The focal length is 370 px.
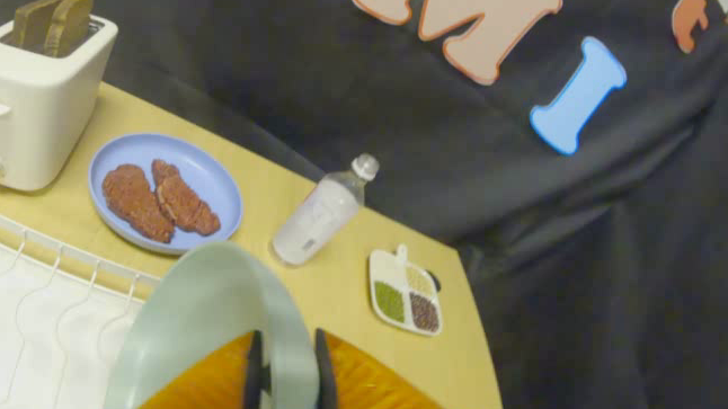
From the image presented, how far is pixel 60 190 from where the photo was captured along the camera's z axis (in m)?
0.318

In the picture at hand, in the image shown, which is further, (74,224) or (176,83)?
(176,83)

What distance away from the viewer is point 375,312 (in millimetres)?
529

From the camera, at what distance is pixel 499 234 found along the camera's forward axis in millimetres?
920

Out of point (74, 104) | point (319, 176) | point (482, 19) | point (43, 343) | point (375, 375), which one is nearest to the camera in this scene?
point (375, 375)

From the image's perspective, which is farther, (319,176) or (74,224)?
(319,176)

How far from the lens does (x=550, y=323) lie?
82.5cm

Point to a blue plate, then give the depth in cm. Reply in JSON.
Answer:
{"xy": [166, 193], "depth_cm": 41.0}

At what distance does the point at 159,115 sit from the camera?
538mm

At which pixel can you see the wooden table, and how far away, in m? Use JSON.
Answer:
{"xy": [343, 291], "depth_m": 0.520}

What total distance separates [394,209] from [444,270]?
0.681ft

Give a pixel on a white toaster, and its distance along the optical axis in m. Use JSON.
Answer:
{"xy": [27, 95], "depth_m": 0.211}

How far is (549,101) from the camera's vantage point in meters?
0.692

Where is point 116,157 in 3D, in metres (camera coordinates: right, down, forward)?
(-0.321, -0.071, 0.402)

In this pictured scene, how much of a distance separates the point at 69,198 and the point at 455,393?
638 millimetres

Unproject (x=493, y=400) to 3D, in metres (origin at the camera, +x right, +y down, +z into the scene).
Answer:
(0.262, 0.417, 0.572)

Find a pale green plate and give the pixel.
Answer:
(196, 314)

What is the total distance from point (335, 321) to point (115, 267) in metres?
0.291

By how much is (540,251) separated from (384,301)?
61.1 cm

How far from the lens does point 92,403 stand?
0.633ft

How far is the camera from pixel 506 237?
3.044ft
